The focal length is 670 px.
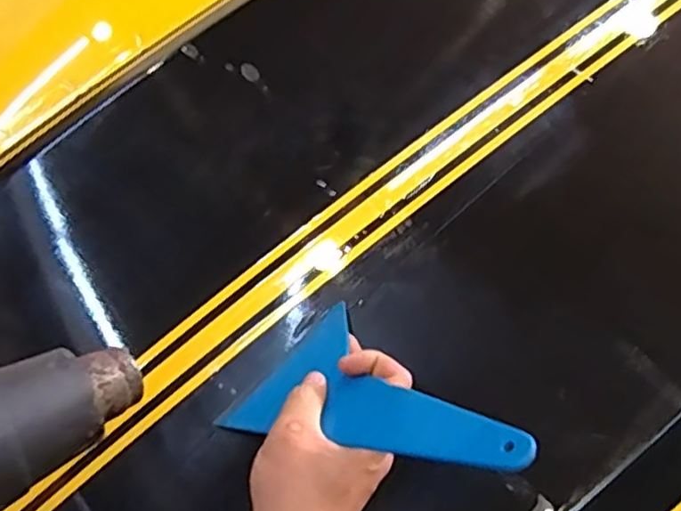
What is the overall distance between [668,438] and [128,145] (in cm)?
106.8

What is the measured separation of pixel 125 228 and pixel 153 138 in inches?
7.20

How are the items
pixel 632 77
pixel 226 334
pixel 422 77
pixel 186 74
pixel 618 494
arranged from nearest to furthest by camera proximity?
pixel 618 494, pixel 226 334, pixel 632 77, pixel 186 74, pixel 422 77

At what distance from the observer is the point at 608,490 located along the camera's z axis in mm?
502

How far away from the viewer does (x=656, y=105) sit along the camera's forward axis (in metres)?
0.75

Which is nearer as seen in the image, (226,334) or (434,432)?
(434,432)

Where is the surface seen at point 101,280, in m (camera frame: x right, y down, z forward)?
(-0.454, 0.047, 1.318)

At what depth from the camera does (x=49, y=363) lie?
35.1 cm

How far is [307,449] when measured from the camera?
432 millimetres

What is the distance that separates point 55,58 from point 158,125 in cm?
25.7

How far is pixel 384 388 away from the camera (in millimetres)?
459

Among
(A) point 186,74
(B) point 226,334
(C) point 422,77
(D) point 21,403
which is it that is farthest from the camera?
(C) point 422,77

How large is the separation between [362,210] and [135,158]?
0.81m

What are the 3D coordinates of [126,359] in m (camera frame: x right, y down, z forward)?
(-0.115, 0.056, 0.375)

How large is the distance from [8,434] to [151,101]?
1029 mm

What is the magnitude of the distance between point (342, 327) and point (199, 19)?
0.42 metres

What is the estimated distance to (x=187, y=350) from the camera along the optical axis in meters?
0.58

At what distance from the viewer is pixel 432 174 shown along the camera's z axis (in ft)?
2.00

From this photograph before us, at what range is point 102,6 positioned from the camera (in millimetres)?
1304

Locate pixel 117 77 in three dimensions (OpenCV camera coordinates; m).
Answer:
(-0.242, -0.195, 0.745)

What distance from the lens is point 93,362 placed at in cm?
36.9

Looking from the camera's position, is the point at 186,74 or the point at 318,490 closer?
the point at 318,490

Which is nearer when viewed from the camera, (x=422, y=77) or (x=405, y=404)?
(x=405, y=404)
